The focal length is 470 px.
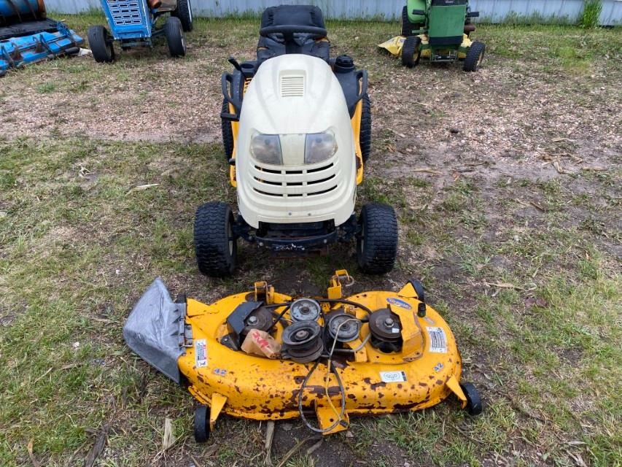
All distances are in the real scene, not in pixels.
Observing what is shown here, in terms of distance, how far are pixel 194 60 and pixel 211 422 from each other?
243 inches

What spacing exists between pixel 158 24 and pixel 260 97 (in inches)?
279

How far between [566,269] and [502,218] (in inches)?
26.8

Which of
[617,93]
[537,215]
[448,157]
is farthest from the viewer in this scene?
[617,93]

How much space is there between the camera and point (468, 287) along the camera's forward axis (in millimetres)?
3094

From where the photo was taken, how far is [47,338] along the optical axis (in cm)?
271

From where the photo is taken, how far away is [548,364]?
2562 millimetres

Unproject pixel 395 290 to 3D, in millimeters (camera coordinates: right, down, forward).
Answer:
(548, 371, 3029)

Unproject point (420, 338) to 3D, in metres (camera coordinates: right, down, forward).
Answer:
(0.52, 0.50, 2.24)

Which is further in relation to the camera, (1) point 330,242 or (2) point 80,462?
(1) point 330,242

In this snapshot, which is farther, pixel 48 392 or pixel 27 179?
pixel 27 179

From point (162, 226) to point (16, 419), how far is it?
1.67m

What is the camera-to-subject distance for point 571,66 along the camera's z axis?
6707 mm

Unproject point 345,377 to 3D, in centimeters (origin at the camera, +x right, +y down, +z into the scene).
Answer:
(16, 67, 217)

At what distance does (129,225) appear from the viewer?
367cm

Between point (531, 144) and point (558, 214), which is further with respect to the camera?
point (531, 144)

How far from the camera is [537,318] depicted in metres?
2.86

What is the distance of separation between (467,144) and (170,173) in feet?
9.80

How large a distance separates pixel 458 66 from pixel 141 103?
174 inches

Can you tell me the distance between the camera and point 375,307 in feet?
8.11

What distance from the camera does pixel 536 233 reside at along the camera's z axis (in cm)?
358

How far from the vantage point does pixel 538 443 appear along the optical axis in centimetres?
221

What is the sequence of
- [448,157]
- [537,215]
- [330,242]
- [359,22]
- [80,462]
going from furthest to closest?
[359,22], [448,157], [537,215], [330,242], [80,462]
